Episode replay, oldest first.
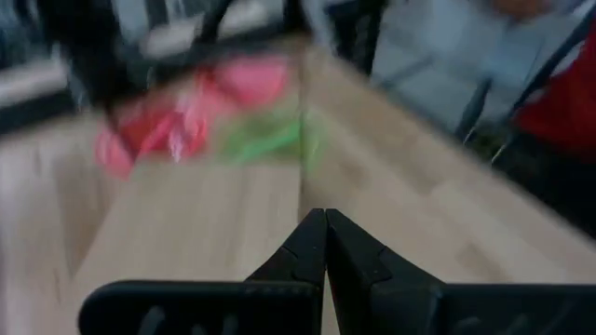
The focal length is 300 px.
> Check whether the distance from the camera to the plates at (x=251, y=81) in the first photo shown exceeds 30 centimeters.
Yep.
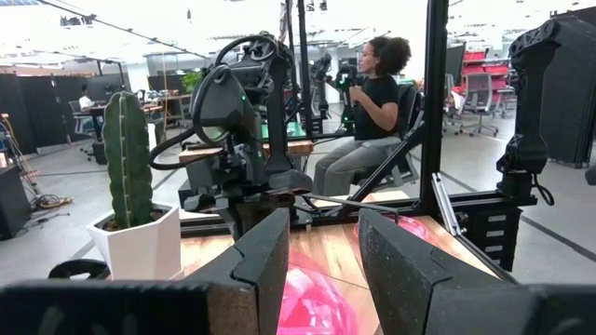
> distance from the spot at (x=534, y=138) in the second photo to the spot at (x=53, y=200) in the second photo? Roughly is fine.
Somewhere around 429 centimeters.
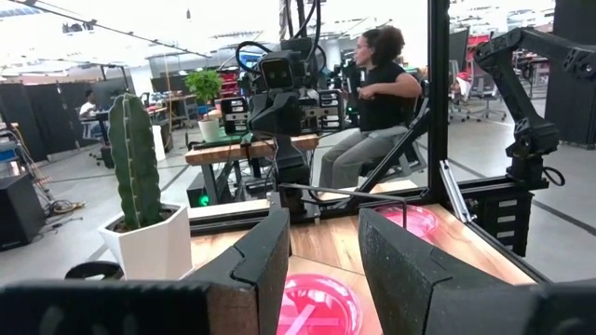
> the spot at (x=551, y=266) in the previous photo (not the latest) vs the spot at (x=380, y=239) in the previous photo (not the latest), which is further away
the spot at (x=551, y=266) in the previous photo (not the latest)
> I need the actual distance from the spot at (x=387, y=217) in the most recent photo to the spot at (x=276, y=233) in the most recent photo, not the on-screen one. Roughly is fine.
~68 centimeters
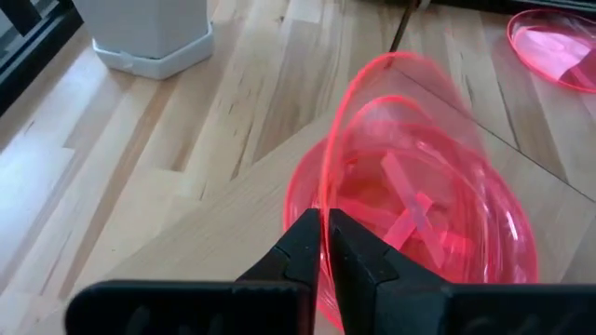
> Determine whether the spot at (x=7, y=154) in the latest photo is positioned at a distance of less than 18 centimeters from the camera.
Nope.
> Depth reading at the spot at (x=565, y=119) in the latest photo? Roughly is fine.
Approximately 33 centimeters.
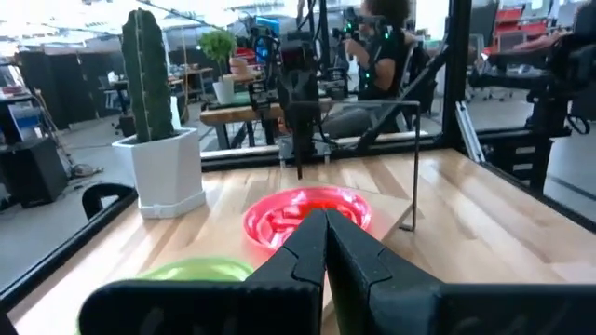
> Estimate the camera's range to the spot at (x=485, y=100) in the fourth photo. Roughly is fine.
The camera is 34 centimeters from the spot at (x=485, y=100) in the fourth photo.
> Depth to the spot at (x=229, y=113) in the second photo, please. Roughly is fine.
Maybe 35 centimeters.
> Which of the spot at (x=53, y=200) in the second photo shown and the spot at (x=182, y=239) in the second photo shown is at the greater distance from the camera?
That's the spot at (x=53, y=200) in the second photo shown.
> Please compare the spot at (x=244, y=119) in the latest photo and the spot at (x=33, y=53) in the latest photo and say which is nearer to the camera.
The spot at (x=244, y=119) in the latest photo, by the look of it.
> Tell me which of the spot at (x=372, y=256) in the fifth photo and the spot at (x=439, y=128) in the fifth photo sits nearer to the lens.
The spot at (x=372, y=256) in the fifth photo is the nearer one.
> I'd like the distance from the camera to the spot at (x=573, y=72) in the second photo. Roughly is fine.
I'd say 333 centimeters.
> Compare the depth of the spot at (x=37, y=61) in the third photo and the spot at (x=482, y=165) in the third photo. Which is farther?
It's the spot at (x=37, y=61) in the third photo.
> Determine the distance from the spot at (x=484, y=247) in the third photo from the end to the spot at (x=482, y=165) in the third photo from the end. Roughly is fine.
Approximately 303 centimeters.
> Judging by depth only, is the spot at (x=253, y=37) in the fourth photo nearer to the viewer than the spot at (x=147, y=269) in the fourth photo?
Nope.
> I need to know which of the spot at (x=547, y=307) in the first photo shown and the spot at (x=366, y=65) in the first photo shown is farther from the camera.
The spot at (x=366, y=65) in the first photo shown is the more distant one.
